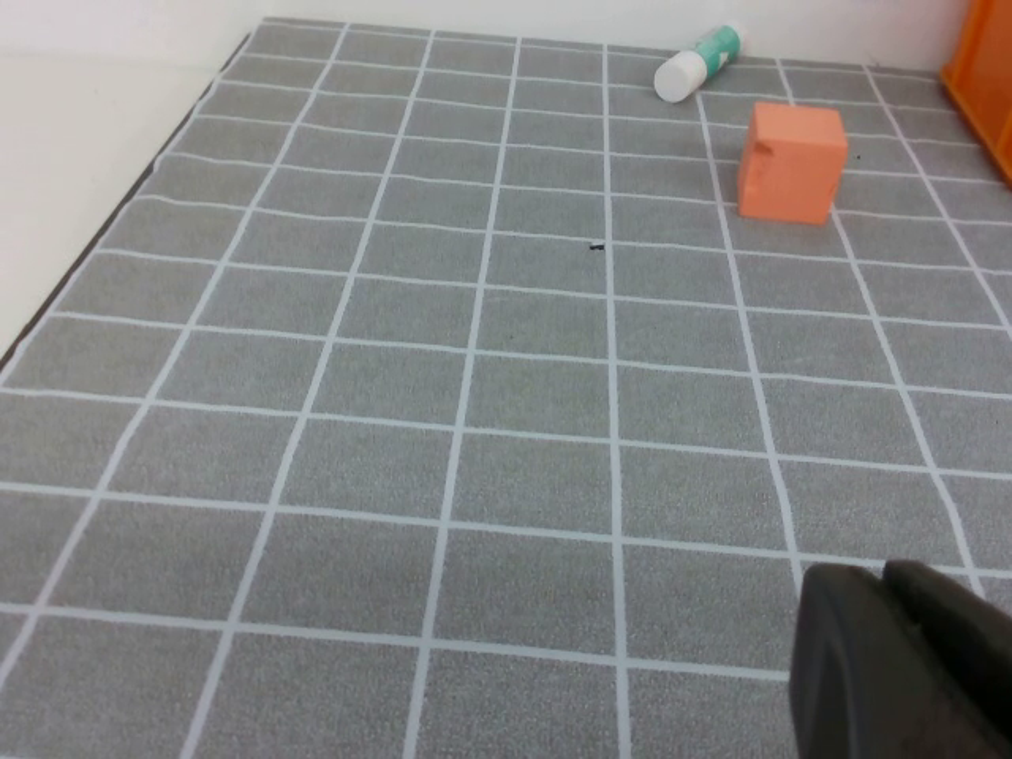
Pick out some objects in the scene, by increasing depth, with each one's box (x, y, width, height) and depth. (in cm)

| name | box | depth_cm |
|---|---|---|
| orange box | [738, 103, 110, 122] | 40.3 |
| white and green bottle | [655, 24, 90, 79] | 51.5 |
| orange box | [941, 0, 71, 187] | 51.9 |

